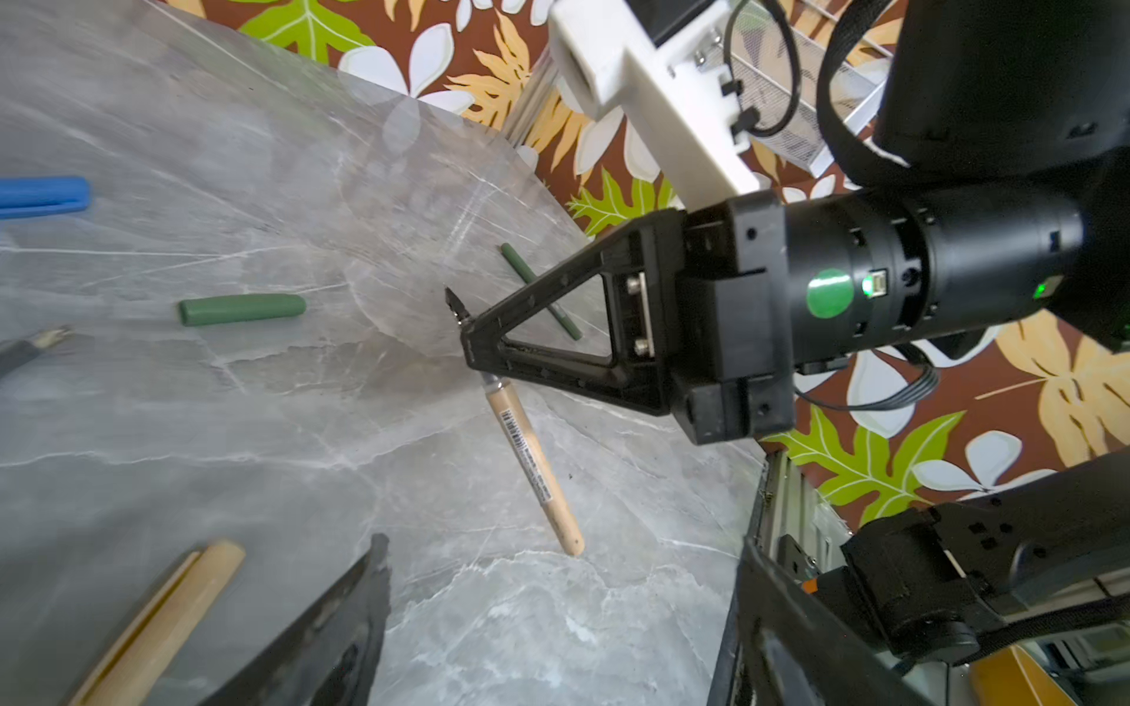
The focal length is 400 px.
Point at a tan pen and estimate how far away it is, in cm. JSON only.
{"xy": [504, 400], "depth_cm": 16.3}
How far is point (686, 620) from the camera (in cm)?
30.4
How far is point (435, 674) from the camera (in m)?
0.187
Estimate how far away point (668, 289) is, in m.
0.131
